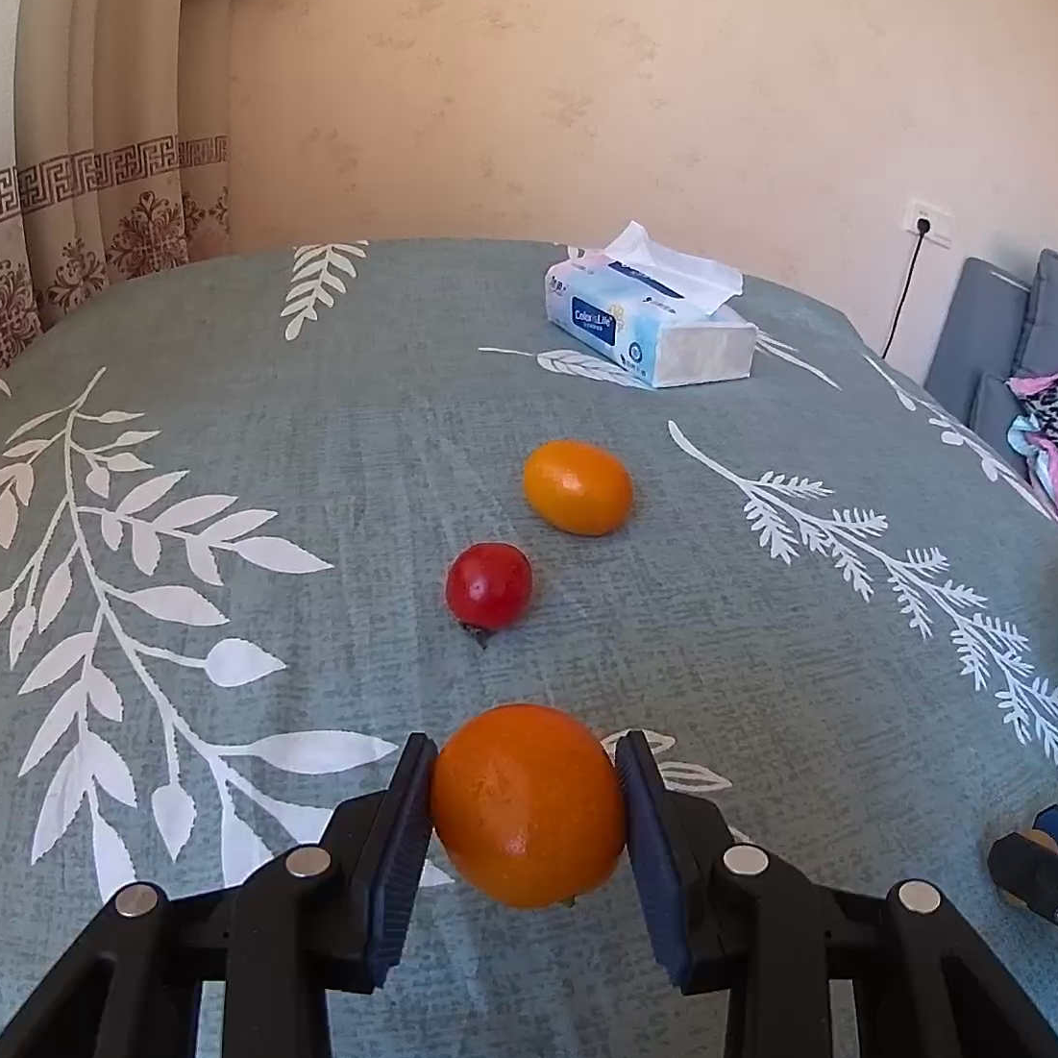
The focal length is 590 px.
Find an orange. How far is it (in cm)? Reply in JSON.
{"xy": [524, 785], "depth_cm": 9.9}
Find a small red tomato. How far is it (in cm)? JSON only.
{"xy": [492, 577], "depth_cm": 18.4}
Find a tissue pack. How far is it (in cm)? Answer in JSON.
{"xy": [620, 312], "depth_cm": 32.7}
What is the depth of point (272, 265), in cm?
41.4
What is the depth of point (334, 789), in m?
0.152
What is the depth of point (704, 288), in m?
0.329
